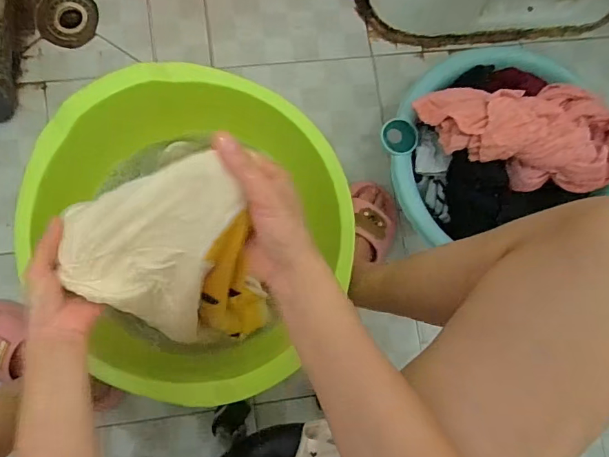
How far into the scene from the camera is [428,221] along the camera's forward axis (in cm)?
66.3

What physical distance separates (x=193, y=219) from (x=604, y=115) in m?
0.59

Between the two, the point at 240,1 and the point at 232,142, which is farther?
the point at 240,1

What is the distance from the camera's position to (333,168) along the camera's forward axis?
24.08 inches

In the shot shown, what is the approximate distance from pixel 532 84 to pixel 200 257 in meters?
0.56

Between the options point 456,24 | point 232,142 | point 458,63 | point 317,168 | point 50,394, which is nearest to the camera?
point 232,142

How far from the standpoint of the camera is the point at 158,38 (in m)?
0.79

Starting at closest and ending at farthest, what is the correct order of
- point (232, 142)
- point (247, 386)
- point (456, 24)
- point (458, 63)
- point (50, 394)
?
point (232, 142)
point (50, 394)
point (247, 386)
point (458, 63)
point (456, 24)

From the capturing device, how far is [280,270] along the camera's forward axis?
0.35m

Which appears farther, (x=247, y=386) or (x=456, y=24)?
(x=456, y=24)

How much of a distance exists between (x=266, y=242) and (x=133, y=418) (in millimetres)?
485

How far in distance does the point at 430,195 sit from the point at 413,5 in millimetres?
304

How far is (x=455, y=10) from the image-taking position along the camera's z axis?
29.46 inches

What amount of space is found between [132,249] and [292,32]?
57.8cm

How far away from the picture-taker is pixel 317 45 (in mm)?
812

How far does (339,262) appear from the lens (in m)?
0.60

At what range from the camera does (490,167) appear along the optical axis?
646mm

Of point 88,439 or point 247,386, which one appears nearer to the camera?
point 88,439

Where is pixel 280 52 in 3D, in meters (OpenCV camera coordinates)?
(-0.047, -0.315, 0.805)

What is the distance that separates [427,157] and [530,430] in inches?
16.78

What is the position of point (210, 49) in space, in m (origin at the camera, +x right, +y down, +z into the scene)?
(-0.173, -0.324, 0.798)

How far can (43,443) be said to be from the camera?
333 millimetres

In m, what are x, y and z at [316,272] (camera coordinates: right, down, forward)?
(0.009, 0.036, 0.350)
